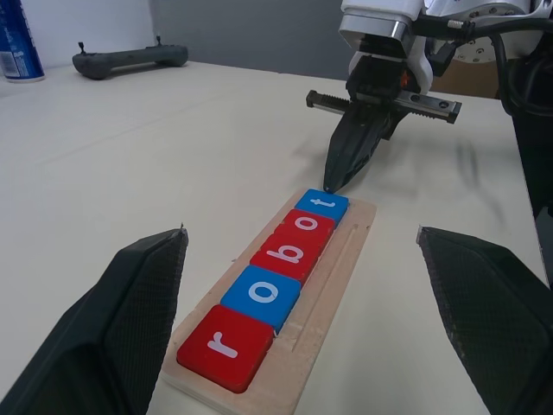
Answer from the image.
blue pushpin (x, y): No blue pushpin visible
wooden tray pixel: [333, 284]
